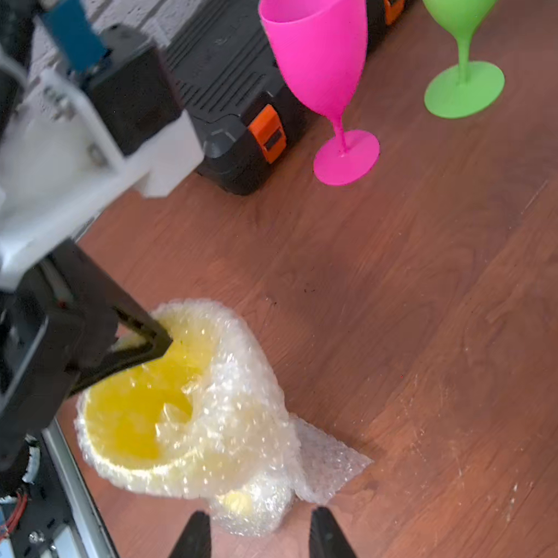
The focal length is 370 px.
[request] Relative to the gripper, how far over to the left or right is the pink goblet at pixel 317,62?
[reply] Right by 3.7 centimetres
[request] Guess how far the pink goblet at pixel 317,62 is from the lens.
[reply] 31.4 centimetres
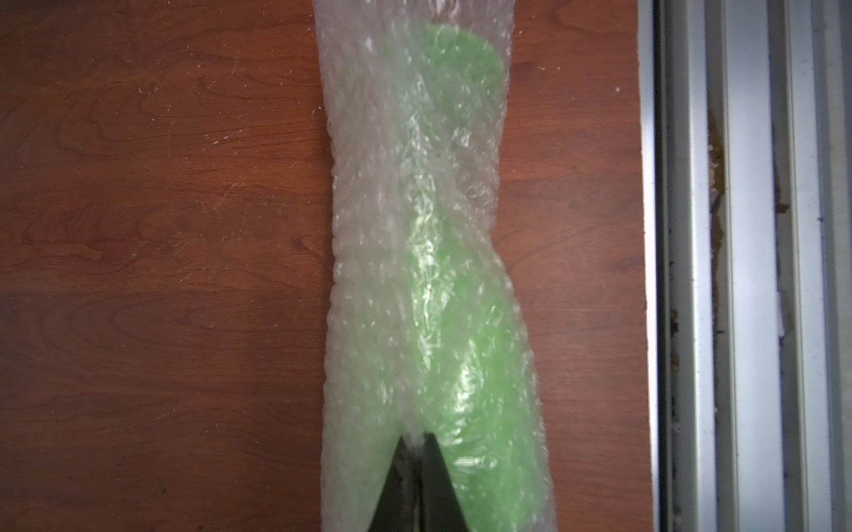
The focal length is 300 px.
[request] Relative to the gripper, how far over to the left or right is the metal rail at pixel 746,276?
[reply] Right by 17.1 centimetres
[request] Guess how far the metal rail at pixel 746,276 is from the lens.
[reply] 15.6 centimetres
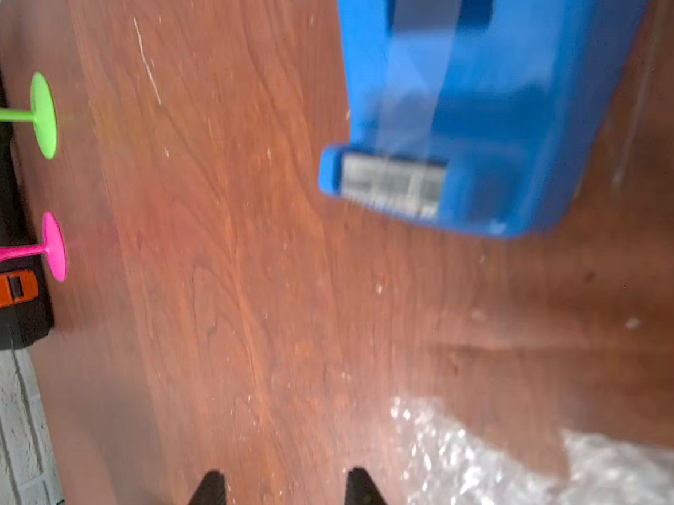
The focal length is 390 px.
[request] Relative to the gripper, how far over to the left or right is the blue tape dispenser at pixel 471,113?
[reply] Right by 3.2 centimetres
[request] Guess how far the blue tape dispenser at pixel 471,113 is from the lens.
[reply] 8.0 centimetres
